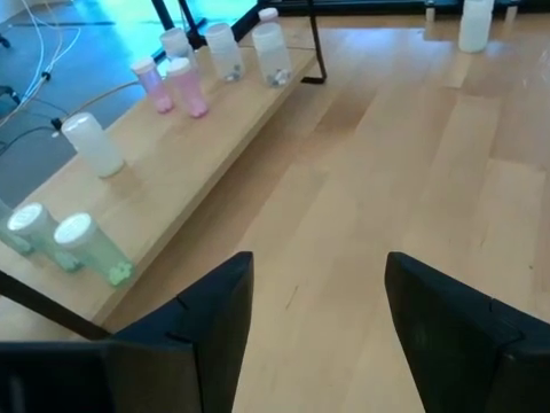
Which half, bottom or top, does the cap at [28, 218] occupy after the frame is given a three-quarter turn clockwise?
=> bottom
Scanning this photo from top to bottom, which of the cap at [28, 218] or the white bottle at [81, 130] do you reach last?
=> the cap
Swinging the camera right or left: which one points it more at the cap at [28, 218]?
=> left
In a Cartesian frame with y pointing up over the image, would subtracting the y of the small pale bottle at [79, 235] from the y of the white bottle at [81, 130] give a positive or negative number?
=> positive
